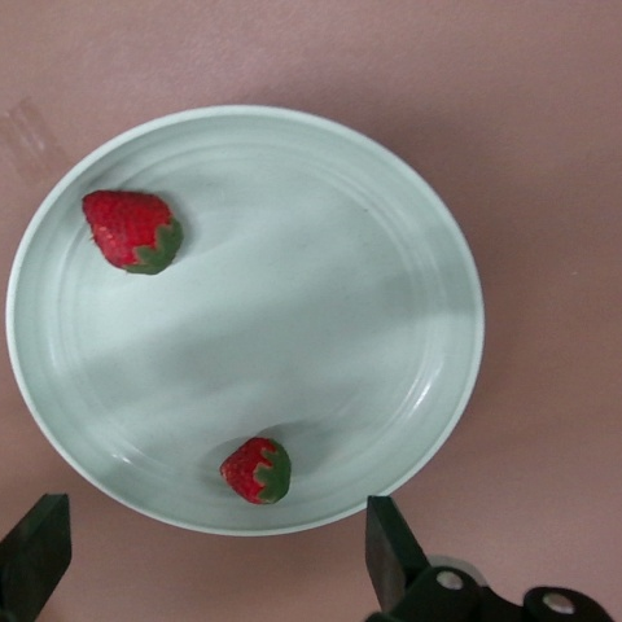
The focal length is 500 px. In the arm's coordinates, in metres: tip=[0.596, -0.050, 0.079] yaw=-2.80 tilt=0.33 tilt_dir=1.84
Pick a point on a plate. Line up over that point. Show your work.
Plate: at (377, 258)
Where the gripper would land: (233, 376)
Error right in the image ≈ 0.064 m
Error up in the image ≈ 0.058 m
Image right, in the arm's axes = (cos(yaw), sin(yaw)) = (cos(-2.80), sin(-2.80)) = (-0.942, -0.335)
Image up, in the arm's axes = (-sin(yaw), cos(yaw)) = (0.335, -0.942)
Move = error right × image right + error up × image up = 0.064 × (-0.942, -0.335) + 0.058 × (0.335, -0.942) = (-0.041, -0.076) m
New position = tip + move = (0.596, -0.050) + (-0.041, -0.076) = (0.555, -0.126) m
Distance to move = √((-0.041)² + (-0.076)²) = 0.086 m
Lined up before the move (within 0.02 m)? 0.086 ≥ 0.02, so no
